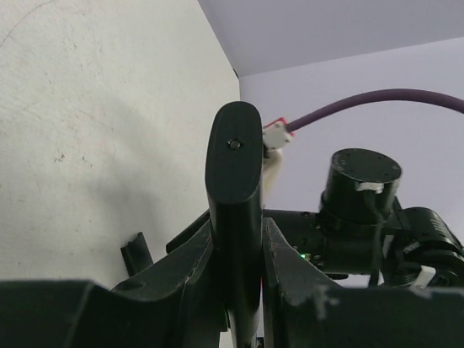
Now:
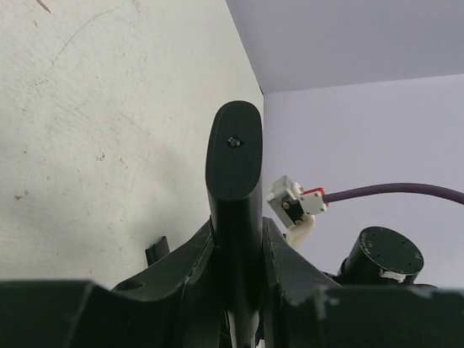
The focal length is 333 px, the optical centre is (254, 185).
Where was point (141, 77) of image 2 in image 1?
[99, 70]
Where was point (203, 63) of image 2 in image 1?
[168, 50]
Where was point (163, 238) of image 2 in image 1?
[139, 234]
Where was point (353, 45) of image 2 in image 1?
[325, 19]
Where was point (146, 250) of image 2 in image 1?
[122, 249]
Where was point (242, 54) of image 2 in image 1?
[212, 37]
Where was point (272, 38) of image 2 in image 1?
[241, 18]
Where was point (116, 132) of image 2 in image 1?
[75, 130]
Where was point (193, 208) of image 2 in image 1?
[170, 200]
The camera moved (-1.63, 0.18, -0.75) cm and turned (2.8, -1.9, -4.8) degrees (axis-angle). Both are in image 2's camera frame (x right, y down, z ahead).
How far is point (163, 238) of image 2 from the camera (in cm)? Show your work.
Match in image 1: (139, 234)
Lens distortion: small
Corrected for the turn = (139, 234) rotated by (-2.8, 1.9, 4.8) degrees = (146, 241)
Shift in x = 146 - 163 = -17 px
Pixels from centre = 146 - 254 = -108 px
Depth = (focal length · move right - pixels from centre · move ahead) / shift = (333 · (-1.63) - (-108) · (-0.75)) / (-17) = (-542.79 - 81) / (-17) = -623.79 / (-17) = 36.7 cm
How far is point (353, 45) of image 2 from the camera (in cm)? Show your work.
Match in image 1: (325, 19)
Lens distortion: small
Corrected for the turn = (325, 19) rotated by (-2.8, 1.9, 4.8) degrees = (348, 44)
Shift in x = 348 - 353 = -5 px, too small to triangulate
Estimated depth ≈ 81.6 cm
